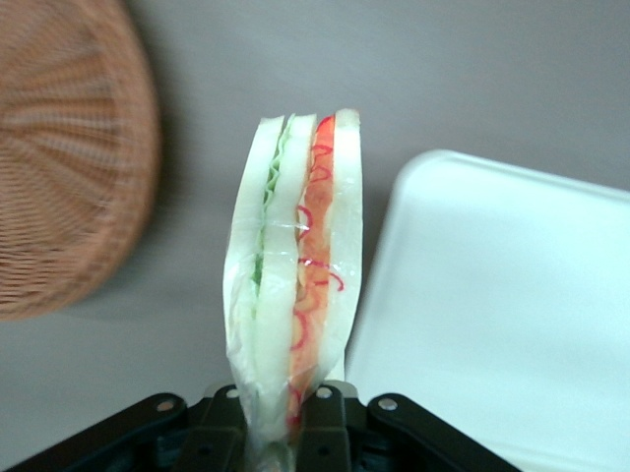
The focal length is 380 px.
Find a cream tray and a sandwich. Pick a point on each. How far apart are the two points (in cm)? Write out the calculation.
Cream tray: at (502, 306), depth ~ 31.3 cm
Sandwich: at (296, 276), depth ~ 12.9 cm
Gap in the image plane ~ 16.5 cm
Depth gap = 31.3 - 12.9 = 18.4 cm
Total distance = sqrt(gap in the image plane**2 + depth gap**2) = sqrt(16.5**2 + 18.4**2) = 24.7 cm
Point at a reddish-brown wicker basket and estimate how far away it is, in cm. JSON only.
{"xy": [69, 158], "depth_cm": 28.2}
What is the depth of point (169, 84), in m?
0.275
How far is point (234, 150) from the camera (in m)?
0.287
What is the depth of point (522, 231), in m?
0.294
